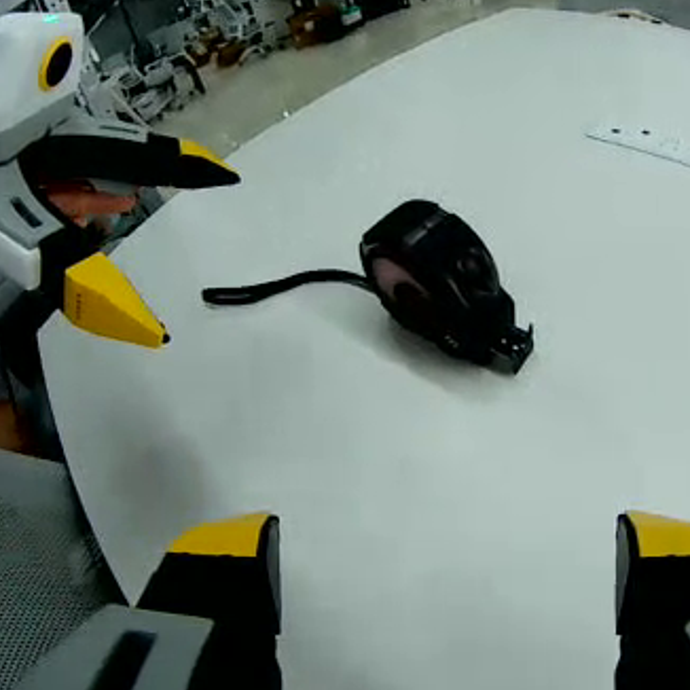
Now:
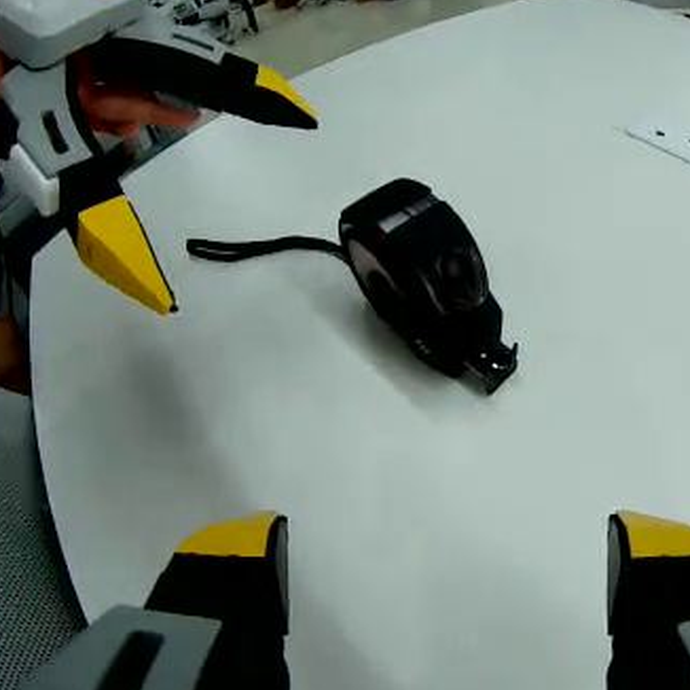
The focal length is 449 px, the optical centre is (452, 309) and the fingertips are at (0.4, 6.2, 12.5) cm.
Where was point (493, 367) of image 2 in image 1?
[515, 349]
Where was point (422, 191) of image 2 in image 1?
[432, 207]
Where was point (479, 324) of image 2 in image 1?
[495, 316]
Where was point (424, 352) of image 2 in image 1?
[452, 346]
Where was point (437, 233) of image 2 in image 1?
[453, 239]
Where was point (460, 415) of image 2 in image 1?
[489, 399]
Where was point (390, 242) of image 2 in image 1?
[415, 253]
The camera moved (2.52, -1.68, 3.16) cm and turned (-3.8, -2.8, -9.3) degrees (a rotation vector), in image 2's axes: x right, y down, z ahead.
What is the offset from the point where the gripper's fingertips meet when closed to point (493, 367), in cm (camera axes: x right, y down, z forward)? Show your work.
Same point in image 1: (515, 349)
Lens distortion: small
With the camera's turn undone = (515, 349) rotated by (3.8, 2.8, 9.3) degrees = (532, 331)
Disparity in x = 532 - 493 = 39 px
Pixels from centre = 532 - 452 = 80 px
Depth = (focal length * move right - pixels from centre * move ahead) / disparity = (449 * 2.52 - 80 * 3.16) / 39 = (1131.48 - 252.8) / 39 = 878.68 / 39 = 22.5 cm
Right of the camera = (x - centre x) * depth / focal length = (493 - 452) * 22.5 / 449 = 2.1 cm
Down from the camera = (y - centre y) * depth / focal length = (367 - 309) * 22.5 / 449 = 2.9 cm
From the fingertips = (right, down, depth) - fingertips = (2.1, 2.9, 22.5) - (0.4, 6.2, 12.5) = (1.7, -3.3, 10.0) cm
Would the fingertips close on that exact spot? no
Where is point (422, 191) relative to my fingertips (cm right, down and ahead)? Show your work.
Same point in image 1: (432, 207)
Lens distortion: small
With the camera's turn undone = (432, 207) rotated by (3.8, 2.8, 9.3) degrees = (473, 175)
Disparity in x = 473 - 422 = 51 px
Pixels from centre = 473 - 452 = 21 px
Depth = (focal length * move right - pixels from centre * move ahead) / disparity = (449 * 2.52 - 21 * 3.16) / 51 = (1131.48 - 66.36) / 51 = 1065.12 / 51 = 20.9 cm
Right of the camera = (x - centre x) * depth / focal length = (422 - 452) * 20.9 / 449 = -1.4 cm
Down from the camera = (y - centre y) * depth / focal length = (191 - 309) * 20.9 / 449 = -5.5 cm
From the fingertips = (right, down, depth) - fingertips = (-1.4, -5.5, 20.9) - (0.4, 6.2, 12.5) = (-1.8, -11.7, 8.4) cm
Would the fingertips close on that exact spot? no
